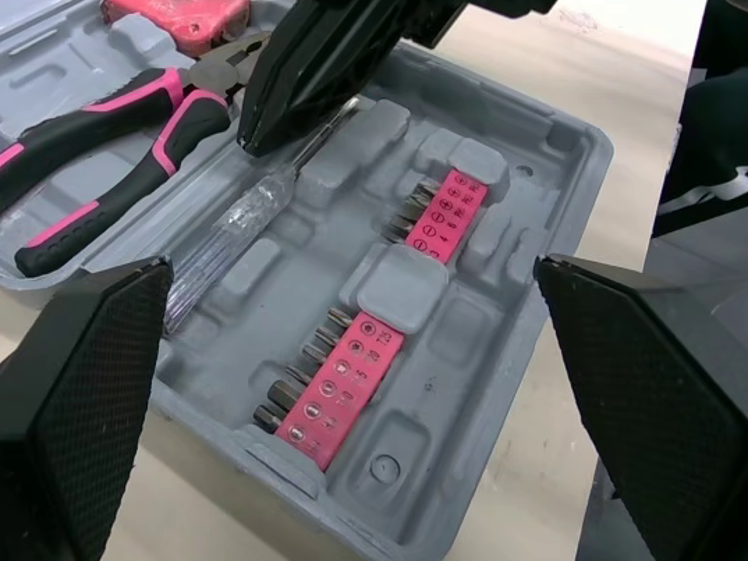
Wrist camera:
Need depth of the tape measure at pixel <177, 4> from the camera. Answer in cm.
27 cm from the camera.

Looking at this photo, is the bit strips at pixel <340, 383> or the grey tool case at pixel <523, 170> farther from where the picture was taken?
The more distant is the grey tool case.

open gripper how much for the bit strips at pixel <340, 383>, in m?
0.02 m

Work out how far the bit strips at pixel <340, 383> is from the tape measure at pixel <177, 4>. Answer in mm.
203 mm or so.

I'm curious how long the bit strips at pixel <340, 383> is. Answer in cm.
It's about 5 cm long.

